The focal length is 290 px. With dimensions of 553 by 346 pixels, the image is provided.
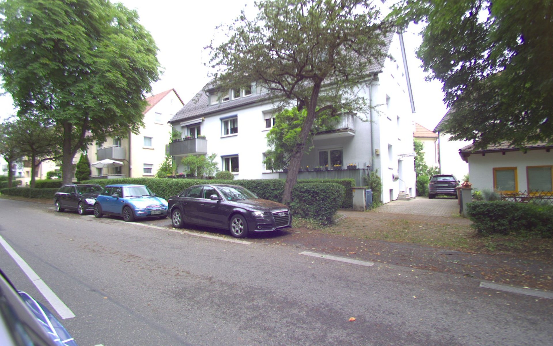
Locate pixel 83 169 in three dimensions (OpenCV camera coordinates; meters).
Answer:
(-22.57, -0.33, 34.37)

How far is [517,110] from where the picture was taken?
8.02 meters

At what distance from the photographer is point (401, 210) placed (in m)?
13.0

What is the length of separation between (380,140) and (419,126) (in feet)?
93.7

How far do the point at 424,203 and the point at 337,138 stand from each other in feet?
18.9

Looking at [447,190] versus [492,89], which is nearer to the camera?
[492,89]

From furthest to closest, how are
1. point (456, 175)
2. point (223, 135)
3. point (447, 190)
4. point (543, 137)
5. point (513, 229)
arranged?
1. point (456, 175)
2. point (223, 135)
3. point (447, 190)
4. point (543, 137)
5. point (513, 229)

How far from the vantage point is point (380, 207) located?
46.4 ft

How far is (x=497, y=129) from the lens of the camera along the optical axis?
26.0ft

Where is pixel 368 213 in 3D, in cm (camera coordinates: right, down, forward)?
(402, 167, 1202)

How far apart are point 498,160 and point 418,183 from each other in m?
15.9

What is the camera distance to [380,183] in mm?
14174

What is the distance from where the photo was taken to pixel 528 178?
11.9 m

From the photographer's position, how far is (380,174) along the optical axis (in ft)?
50.1

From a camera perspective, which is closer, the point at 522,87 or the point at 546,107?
the point at 546,107

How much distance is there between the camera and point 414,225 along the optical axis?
29.7 ft

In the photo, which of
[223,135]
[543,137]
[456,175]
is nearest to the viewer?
[543,137]

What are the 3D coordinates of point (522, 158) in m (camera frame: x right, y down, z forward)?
(10.51, -0.54, 12.07)

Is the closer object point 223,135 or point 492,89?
point 492,89

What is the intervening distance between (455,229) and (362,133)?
861 cm

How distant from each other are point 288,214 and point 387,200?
979 centimetres

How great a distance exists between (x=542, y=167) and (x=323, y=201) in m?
9.92

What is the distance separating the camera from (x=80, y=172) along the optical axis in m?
34.5
